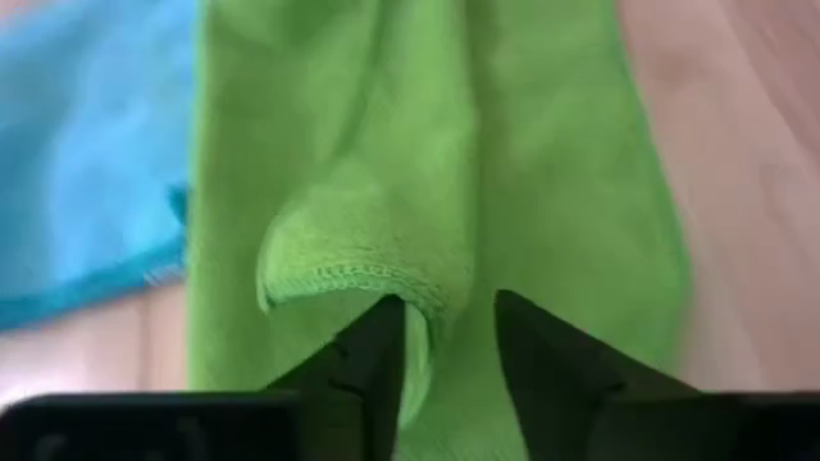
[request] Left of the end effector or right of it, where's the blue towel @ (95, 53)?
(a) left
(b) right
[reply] (a)
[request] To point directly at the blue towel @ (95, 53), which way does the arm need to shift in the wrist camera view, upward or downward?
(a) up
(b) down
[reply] (a)
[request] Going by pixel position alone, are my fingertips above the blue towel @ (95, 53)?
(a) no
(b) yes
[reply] (a)
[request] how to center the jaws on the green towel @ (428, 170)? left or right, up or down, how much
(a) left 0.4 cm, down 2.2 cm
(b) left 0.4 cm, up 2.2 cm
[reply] (b)
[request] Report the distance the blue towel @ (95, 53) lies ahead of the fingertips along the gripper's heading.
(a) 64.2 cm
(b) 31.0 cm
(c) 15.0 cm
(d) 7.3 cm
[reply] (c)
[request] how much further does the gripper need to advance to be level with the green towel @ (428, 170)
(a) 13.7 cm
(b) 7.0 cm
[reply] (b)
